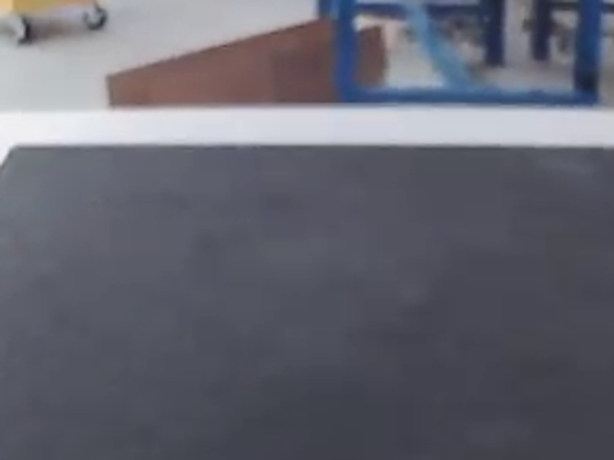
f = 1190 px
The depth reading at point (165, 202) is 85.1 cm.
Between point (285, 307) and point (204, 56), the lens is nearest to point (285, 307).
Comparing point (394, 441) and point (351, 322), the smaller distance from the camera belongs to point (394, 441).
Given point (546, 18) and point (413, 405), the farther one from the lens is point (546, 18).
